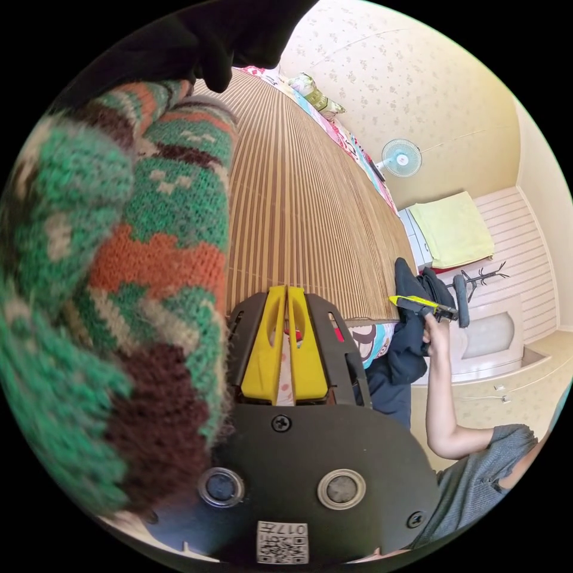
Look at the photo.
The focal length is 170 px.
<question>What's the camera depth reading for the spot at (370, 286)? [millimeters] No need to be exact.</question>
<answer>Roughly 385 mm.</answer>
<question>Which is closer: the spot at (336, 268), the spot at (396, 168)?</question>
<answer>The spot at (336, 268).</answer>
<question>How much greater is the camera distance to the spot at (381, 309) than to the spot at (296, 266)? [millimeters] No need to be exact.</question>
<answer>Roughly 189 mm.</answer>
<question>What's the distance from my viewpoint to the spot at (292, 279)? [millimeters] No need to be exact.</question>
<answer>Roughly 209 mm.</answer>
<question>Please tell me the depth of the spot at (347, 292) as seen from the camera. [millimeters] No need to be exact.</question>
<answer>Roughly 300 mm.</answer>
